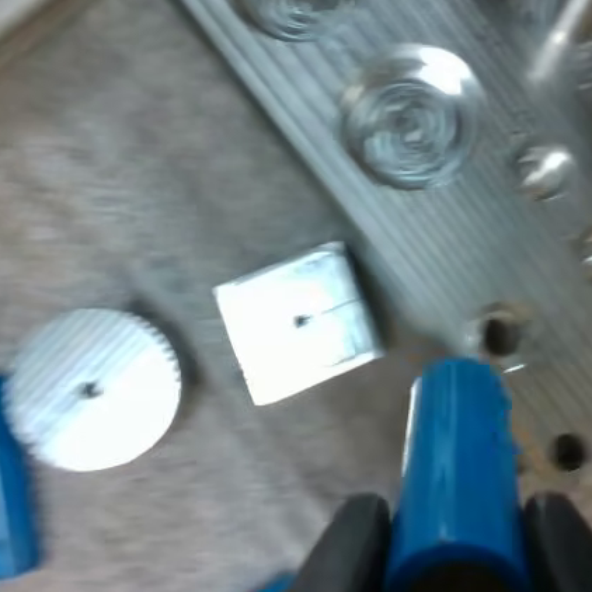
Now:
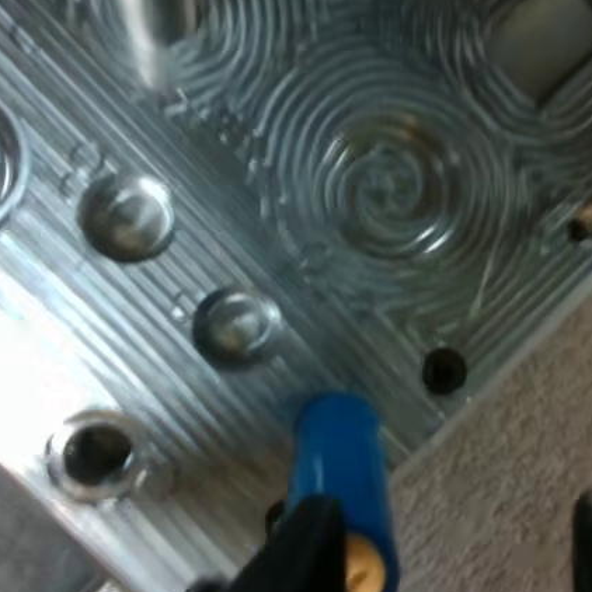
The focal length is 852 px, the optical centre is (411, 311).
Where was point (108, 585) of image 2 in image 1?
hidden
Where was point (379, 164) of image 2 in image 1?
out of view
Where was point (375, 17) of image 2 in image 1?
out of view
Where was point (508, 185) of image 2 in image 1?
out of view
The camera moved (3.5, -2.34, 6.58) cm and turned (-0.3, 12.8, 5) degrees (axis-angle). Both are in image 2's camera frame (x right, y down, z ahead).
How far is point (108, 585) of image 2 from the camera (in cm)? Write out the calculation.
Match in image 1: hidden, so can't triangulate
Estimated depth ≈ 20.6 cm
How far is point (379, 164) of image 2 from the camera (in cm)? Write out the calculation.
Match in image 1: out of view, so can't triangulate
Estimated depth ≈ 18.4 cm
